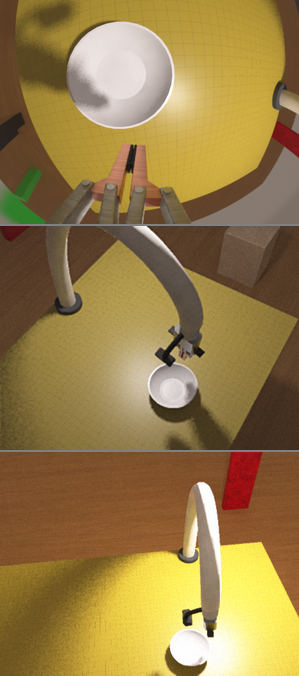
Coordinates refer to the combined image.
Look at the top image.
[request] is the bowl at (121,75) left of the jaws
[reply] yes
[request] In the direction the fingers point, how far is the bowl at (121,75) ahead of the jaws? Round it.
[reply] The bowl at (121,75): 3in.
